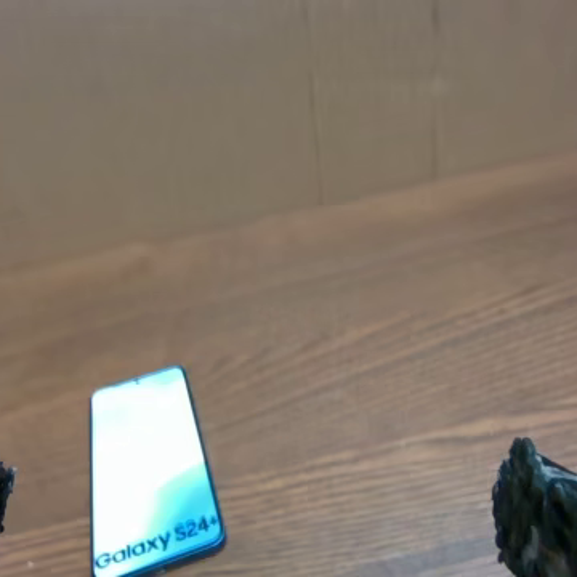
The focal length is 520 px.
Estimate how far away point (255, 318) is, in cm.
46.7
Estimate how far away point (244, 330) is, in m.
0.454
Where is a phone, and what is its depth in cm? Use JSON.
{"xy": [157, 523], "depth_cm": 29.9}
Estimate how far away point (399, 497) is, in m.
0.298
